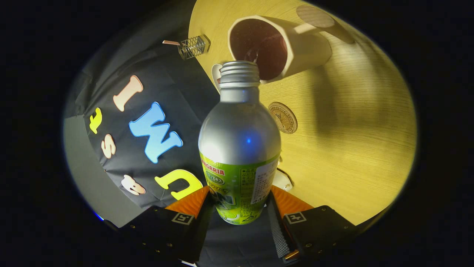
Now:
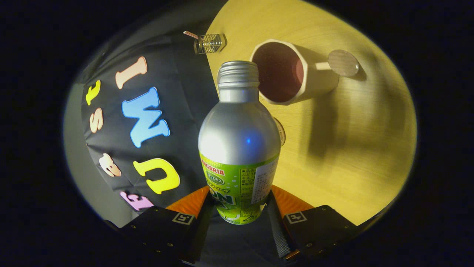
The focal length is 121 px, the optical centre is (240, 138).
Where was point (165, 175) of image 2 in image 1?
[188, 185]
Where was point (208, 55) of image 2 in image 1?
[198, 58]
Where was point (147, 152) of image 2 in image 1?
[165, 165]
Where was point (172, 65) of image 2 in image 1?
[166, 77]
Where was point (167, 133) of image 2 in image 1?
[180, 144]
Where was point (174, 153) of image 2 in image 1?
[192, 162]
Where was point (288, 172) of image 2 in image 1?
[310, 160]
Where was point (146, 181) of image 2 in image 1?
[171, 193]
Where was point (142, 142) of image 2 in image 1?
[158, 157]
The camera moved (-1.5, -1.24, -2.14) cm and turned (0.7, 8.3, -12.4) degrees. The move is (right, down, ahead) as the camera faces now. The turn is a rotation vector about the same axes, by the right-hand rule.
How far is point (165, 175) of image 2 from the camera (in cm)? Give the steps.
Match in image 1: (188, 185)
Lens distortion: too large to triangulate
Depth by eye ≈ 64.8 cm
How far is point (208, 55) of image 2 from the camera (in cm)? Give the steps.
Match in image 1: (198, 58)
Lens distortion: too large to triangulate
Depth by eye ≈ 46.2 cm
